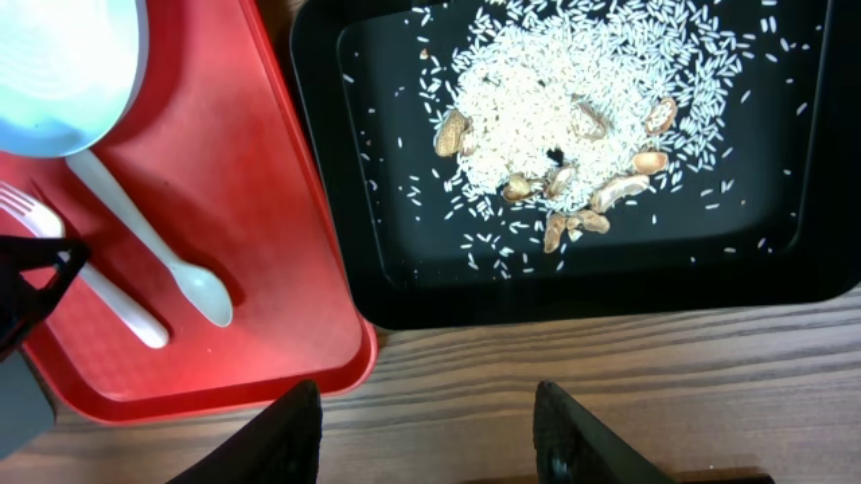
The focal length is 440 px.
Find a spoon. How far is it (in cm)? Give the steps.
Pixel: (202, 287)
Edge pixels: (70, 156), (231, 317)
Span in pixels = sqrt((231 - 70)^2 + (317 - 156)^2) = 228 px
Actual span ≈ 15.1 cm
Distance = focal length * actual span / span in pixels = 440 * 15.1 / 228 = 29.1 cm
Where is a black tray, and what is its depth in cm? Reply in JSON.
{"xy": [628, 274], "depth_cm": 26.6}
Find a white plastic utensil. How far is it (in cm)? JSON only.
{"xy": [41, 219], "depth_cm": 31.2}
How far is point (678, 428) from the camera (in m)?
0.304
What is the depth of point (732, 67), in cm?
21.9
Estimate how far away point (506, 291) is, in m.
0.277
